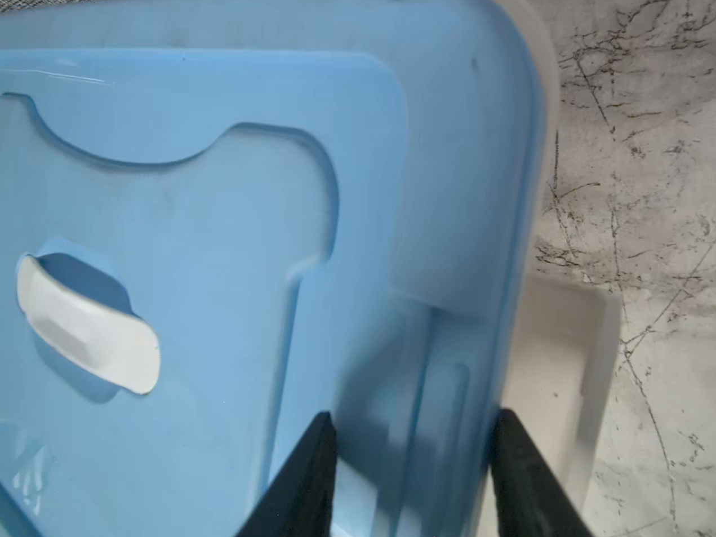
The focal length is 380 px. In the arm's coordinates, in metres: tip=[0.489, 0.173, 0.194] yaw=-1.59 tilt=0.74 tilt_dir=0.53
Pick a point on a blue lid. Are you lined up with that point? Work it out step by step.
Blue lid: at (267, 154)
Spot straight below the gripper: (403, 436)
Error right in the image ≈ -0.038 m
Error up in the image ≈ 0.070 m
Image right, in the arm's axes = (cos(yaw), sin(yaw)) = (cos(-1.59), sin(-1.59)) = (-0.019, -1.000)
Image up, in the arm's axes = (-sin(yaw), cos(yaw)) = (1.000, -0.019)
Move = error right * image right + error up * image up = -0.038 * (-0.019, -1.000) + 0.070 * (1.000, -0.019) = (0.071, 0.037) m
Goal = tip + move = (0.489, 0.173) + (0.071, 0.037) = (0.560, 0.210) m
Length of the move = sqrt(0.071^2 + 0.037^2) = 0.080 m
Lined up (within 0.02 m)? 0.080 >= 0.02, so no
